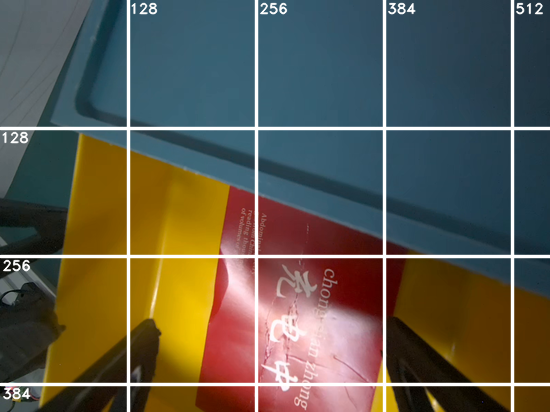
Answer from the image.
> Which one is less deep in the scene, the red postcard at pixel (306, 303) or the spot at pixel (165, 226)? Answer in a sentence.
Between the red postcard at pixel (306, 303) and the spot at pixel (165, 226), the one that comes first in depth is the red postcard at pixel (306, 303).
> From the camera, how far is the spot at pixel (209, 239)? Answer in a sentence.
The image puts the spot at pixel (209, 239) at a depth of 0.156 metres.
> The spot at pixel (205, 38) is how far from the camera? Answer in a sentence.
In camera coordinates, the spot at pixel (205, 38) has a depth of 0.083 metres.
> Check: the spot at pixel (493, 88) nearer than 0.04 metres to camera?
No.
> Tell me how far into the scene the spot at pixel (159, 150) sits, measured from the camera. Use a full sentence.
The camera's distance to the spot at pixel (159, 150) comes out to 0.075 metres.
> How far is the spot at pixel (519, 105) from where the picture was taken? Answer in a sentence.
In this image, the depth of the spot at pixel (519, 105) is roughly 0.066 metres.
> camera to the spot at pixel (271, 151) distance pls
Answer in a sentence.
From where the picture was taken, the spot at pixel (271, 151) is about 0.075 metres away.
